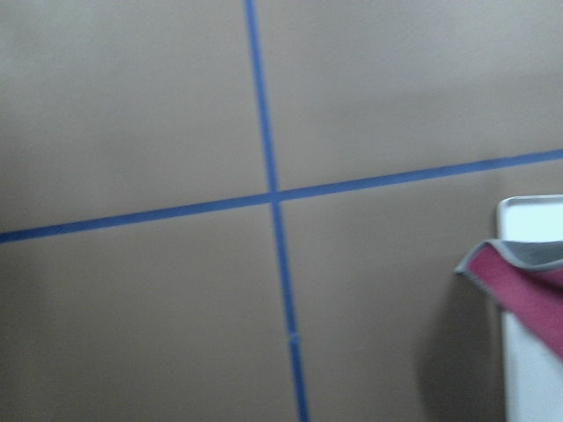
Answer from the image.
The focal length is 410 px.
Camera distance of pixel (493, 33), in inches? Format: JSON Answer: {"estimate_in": 16.0}
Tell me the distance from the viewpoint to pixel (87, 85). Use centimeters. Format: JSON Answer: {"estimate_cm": 40.4}
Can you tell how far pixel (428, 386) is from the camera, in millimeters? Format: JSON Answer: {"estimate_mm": 388}
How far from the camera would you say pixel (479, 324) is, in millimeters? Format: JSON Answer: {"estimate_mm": 391}
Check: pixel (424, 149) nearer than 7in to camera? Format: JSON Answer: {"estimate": false}
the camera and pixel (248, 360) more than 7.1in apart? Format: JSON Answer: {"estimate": true}
